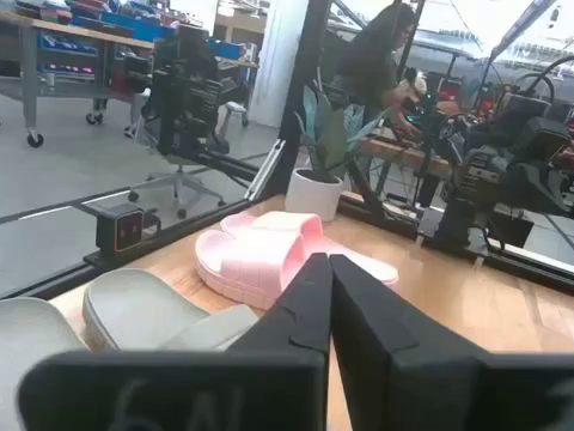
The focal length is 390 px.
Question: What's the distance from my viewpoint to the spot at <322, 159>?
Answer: About 27.4 inches from the camera.

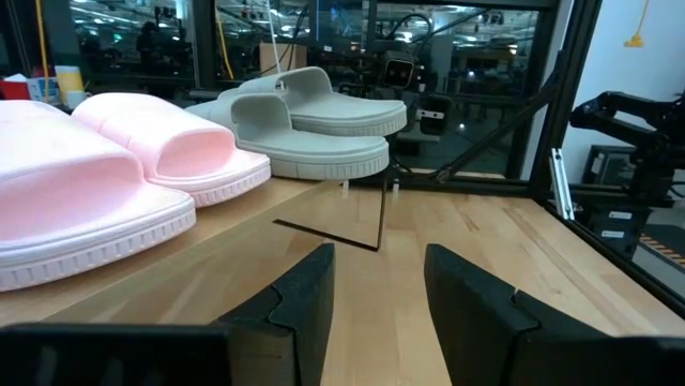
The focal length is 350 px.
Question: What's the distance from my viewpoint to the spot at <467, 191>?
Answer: About 29.9 inches from the camera.

